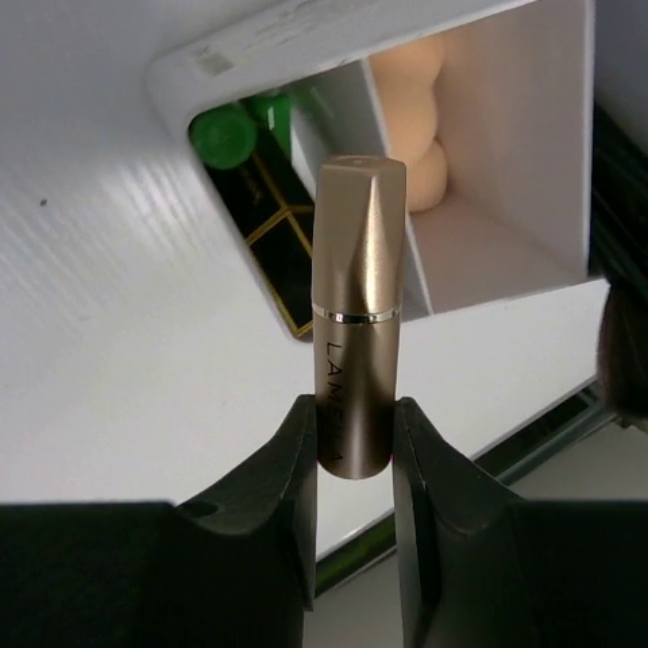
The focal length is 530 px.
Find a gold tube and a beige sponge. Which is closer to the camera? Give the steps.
Gold tube: pixel (359, 270), depth ≈ 11.9 cm
Beige sponge: pixel (417, 122), depth ≈ 17.1 cm
Depths: 11.9 < 17.1
Closer to the camera: gold tube
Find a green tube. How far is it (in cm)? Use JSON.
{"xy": [224, 135], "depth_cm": 14.3}
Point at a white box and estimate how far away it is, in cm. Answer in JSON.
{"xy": [519, 149], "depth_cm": 17.7}
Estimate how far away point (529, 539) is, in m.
0.042
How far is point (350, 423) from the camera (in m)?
0.133
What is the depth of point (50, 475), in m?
0.260
